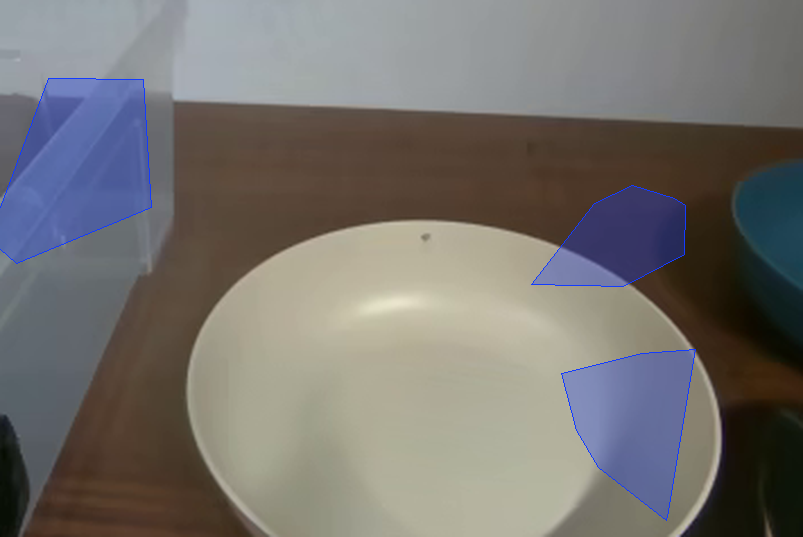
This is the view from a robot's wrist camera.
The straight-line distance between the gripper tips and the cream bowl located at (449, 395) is 255 mm.
